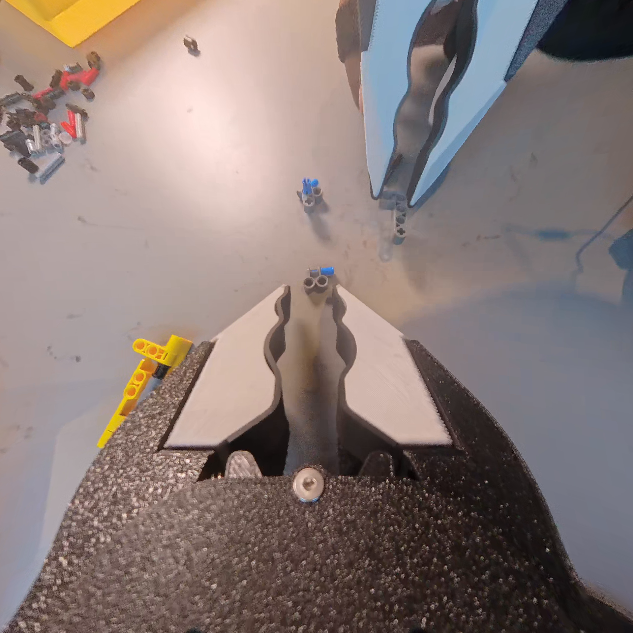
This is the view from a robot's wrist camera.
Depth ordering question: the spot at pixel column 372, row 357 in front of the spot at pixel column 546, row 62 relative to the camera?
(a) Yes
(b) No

a

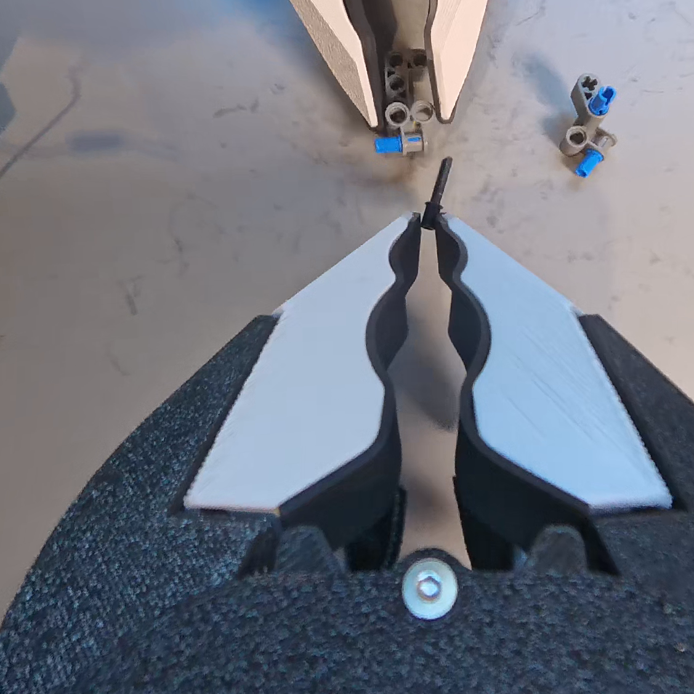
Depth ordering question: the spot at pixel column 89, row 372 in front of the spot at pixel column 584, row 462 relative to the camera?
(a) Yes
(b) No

b

